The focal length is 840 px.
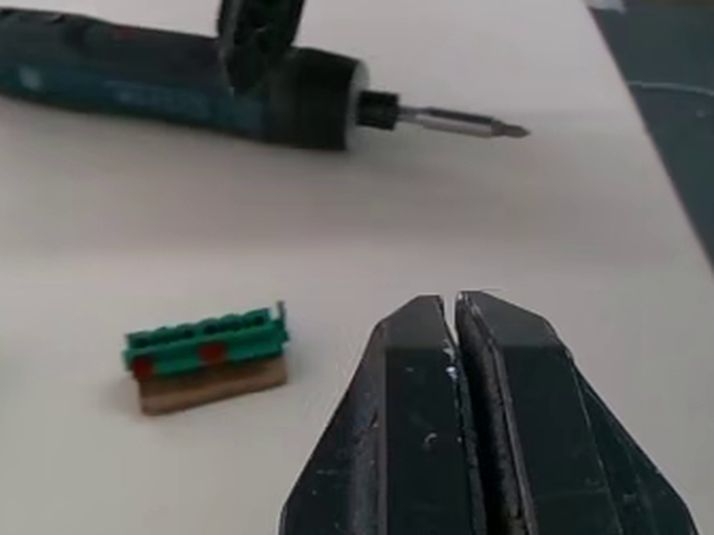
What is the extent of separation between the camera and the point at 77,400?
22.9 cm

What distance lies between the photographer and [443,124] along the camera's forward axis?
0.312 m

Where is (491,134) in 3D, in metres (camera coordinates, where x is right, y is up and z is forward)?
(0.051, 0.050, 0.317)

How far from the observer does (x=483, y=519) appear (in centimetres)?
6.2

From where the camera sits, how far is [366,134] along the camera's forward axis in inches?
12.49

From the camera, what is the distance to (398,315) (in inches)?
3.23

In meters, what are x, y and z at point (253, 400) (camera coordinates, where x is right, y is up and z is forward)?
(-0.028, -0.036, 0.229)

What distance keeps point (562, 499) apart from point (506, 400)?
1.0cm

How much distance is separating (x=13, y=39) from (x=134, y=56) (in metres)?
0.050

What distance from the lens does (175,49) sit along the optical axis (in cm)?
29.8

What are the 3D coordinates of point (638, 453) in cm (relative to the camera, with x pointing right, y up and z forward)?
(2.3, -1.5, 6.8)

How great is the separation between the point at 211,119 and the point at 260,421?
0.410ft

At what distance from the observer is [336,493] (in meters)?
0.065

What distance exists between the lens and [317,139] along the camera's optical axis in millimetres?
300

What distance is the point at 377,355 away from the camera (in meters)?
0.076

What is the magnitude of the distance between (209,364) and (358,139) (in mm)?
124
